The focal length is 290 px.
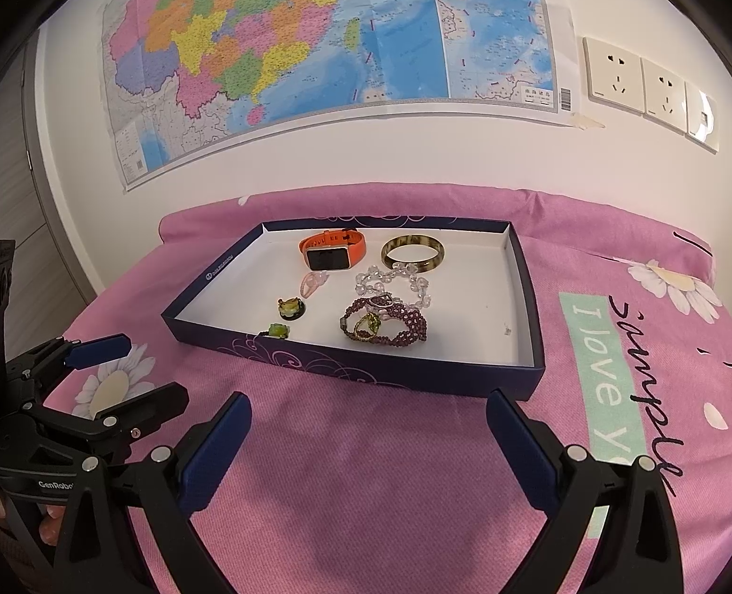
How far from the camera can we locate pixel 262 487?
12.5 centimetres

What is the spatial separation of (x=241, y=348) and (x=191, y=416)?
0.212 ft

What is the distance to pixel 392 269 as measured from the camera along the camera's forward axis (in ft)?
0.85

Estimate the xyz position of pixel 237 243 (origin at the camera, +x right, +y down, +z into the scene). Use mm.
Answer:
(-151, -65, 314)

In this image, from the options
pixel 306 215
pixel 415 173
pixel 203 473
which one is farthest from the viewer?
pixel 306 215

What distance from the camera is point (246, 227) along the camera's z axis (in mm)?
447

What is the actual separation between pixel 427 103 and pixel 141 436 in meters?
0.40

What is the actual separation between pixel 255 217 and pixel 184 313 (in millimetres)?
244

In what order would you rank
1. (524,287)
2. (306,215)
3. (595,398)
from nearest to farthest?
(595,398) → (524,287) → (306,215)

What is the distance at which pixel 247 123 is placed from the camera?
0.37 m

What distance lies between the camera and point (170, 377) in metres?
0.20

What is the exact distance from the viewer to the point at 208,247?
16.08 inches

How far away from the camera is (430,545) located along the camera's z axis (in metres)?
0.09

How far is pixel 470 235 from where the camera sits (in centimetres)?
28.1

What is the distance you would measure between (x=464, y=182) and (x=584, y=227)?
16.8 centimetres

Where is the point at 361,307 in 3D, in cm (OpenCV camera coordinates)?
(-0.3, 0.8, 22.8)

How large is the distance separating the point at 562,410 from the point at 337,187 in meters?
0.37

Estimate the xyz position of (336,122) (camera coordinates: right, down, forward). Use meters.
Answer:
(-0.039, -0.235, 0.337)

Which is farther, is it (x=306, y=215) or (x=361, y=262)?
(x=306, y=215)

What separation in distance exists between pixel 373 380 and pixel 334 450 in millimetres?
49

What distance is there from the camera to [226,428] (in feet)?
0.27

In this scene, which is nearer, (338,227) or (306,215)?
(338,227)

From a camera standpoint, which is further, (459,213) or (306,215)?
(306,215)
